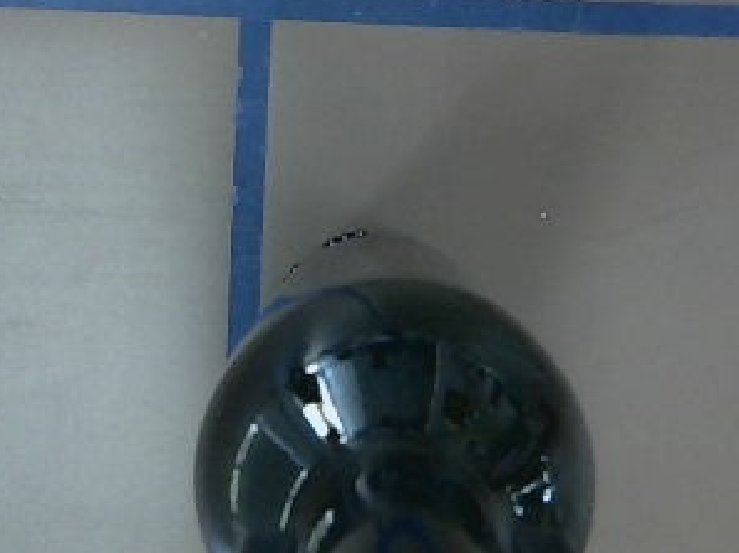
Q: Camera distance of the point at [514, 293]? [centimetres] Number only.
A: 37.1
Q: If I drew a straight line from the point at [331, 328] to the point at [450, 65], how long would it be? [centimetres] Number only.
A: 16.5
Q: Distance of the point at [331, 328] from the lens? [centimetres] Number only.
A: 20.9
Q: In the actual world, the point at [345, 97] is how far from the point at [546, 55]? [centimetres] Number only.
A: 6.3
